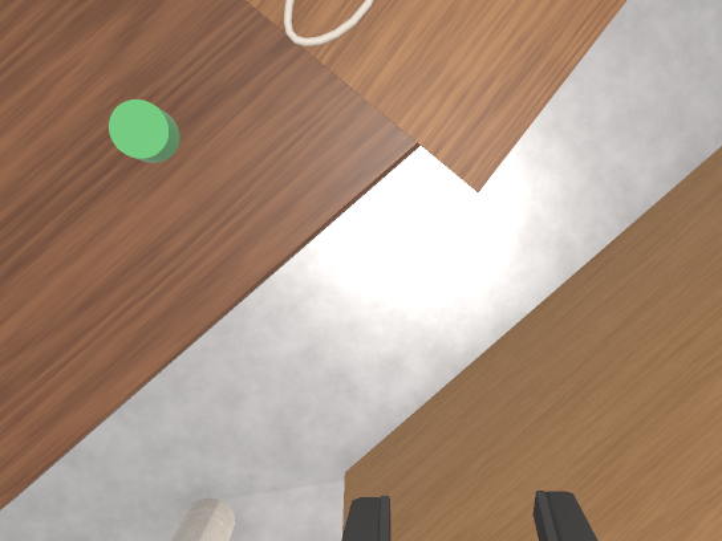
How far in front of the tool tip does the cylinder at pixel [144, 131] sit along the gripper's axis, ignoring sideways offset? 0.265 meters
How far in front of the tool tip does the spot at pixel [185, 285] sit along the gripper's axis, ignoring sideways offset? 0.247 meters
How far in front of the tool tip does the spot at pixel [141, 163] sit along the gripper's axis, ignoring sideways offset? 0.277 meters
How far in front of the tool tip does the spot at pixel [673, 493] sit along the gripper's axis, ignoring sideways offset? 0.233 meters
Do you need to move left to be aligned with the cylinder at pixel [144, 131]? yes
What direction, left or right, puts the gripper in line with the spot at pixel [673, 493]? right
